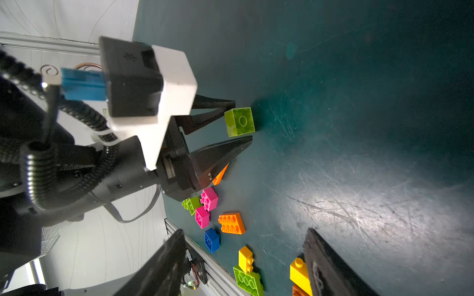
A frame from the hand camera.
the orange brick seen at (231, 220) offset left or right of the jaws: left by 20 millimetres
the lime green square brick seen at (191, 204) from gripper fingertips: 346 millimetres
forward TCP travel left to the orange brick seen at (231, 220): 144 millimetres
